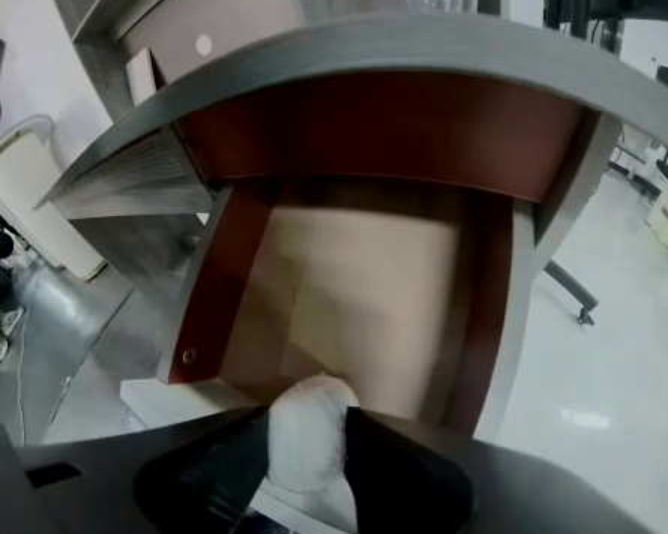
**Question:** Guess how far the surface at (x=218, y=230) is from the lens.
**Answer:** About 16.0 centimetres.

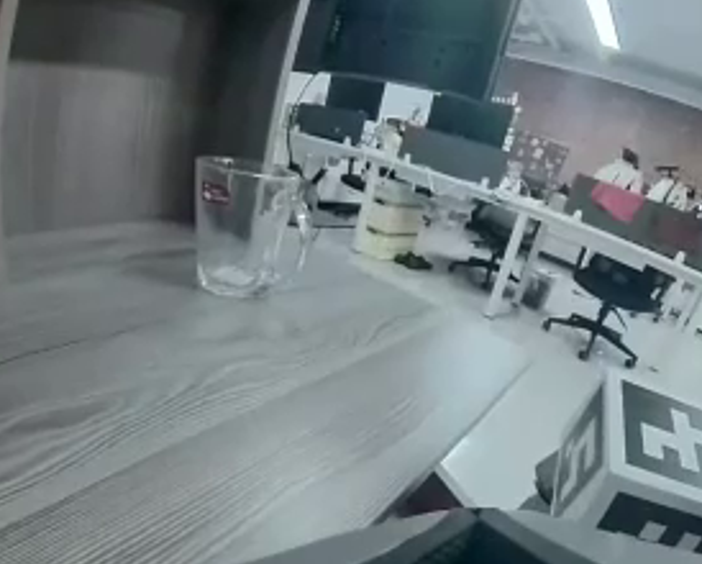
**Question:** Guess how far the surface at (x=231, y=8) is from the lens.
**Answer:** About 43.9 centimetres.

